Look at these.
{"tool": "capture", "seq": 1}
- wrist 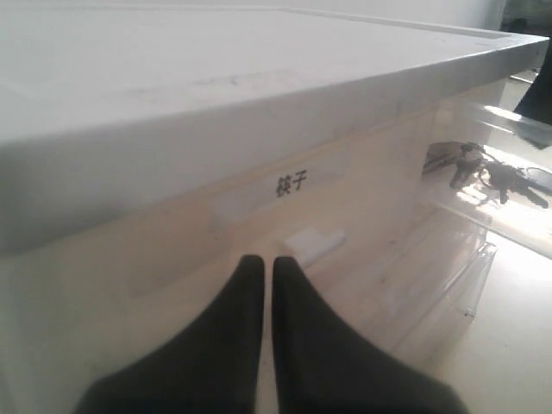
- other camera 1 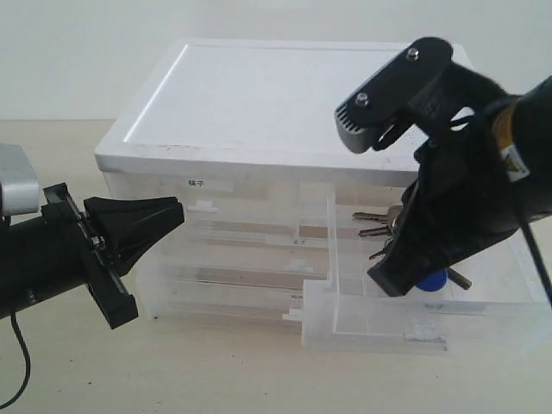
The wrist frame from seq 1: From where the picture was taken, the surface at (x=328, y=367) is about sixty millimetres away.
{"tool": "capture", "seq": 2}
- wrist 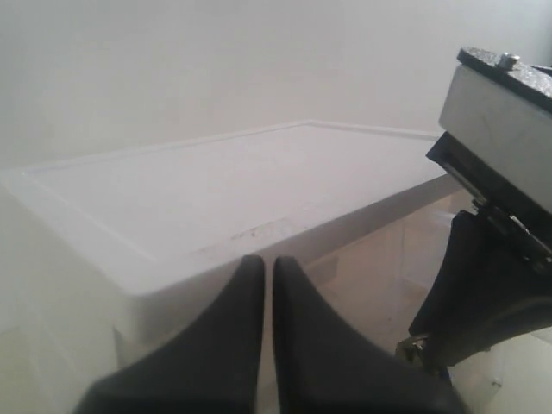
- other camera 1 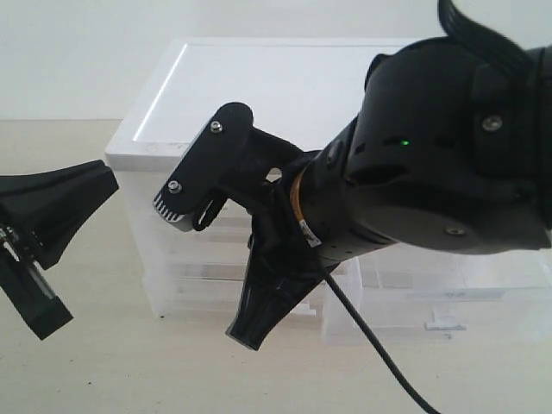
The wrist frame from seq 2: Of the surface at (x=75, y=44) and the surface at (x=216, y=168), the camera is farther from the surface at (x=75, y=44).
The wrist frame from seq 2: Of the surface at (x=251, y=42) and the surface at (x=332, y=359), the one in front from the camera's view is the surface at (x=332, y=359).
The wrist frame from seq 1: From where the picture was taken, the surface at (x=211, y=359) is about sixty-five millimetres away.
